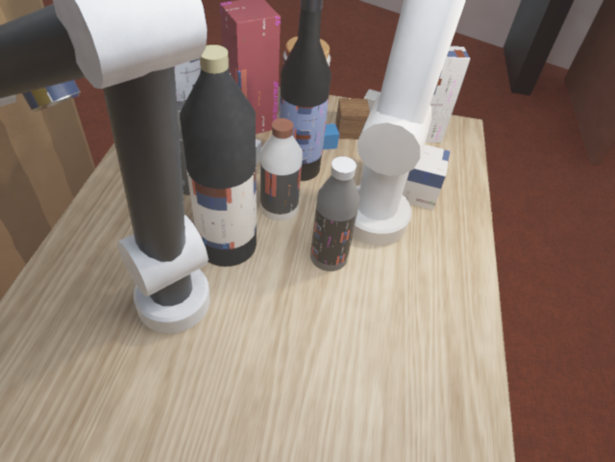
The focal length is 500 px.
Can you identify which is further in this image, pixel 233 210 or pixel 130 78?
pixel 233 210

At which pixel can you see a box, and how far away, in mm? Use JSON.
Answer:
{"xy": [254, 55], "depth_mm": 823}

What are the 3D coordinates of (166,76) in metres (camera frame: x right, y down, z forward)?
(-0.107, -0.117, 0.380)

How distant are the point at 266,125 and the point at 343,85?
6.137 feet

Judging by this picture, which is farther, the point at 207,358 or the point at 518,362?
the point at 518,362

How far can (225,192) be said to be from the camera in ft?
2.038

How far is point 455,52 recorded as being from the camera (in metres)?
0.845

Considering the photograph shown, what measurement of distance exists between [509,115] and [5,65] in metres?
2.600

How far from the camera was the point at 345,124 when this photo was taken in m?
0.927

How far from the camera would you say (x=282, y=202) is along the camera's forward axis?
76.9 cm

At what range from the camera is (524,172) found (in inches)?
90.81

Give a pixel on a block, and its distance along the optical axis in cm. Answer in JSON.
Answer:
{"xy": [331, 137], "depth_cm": 90.8}

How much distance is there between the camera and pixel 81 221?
0.768m

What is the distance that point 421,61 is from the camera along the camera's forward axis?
22.40 inches

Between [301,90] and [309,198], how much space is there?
0.604ft

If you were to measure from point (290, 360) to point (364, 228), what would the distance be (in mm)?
232

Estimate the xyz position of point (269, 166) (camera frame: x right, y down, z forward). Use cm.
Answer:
(-5.5, -9.2, 72.1)

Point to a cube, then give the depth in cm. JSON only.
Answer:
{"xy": [352, 117], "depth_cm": 91.6}

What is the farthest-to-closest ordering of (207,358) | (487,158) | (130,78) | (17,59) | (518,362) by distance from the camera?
(487,158) > (518,362) > (207,358) > (17,59) > (130,78)

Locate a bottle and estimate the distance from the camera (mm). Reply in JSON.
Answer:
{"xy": [221, 161], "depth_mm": 583}

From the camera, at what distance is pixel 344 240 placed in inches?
27.20
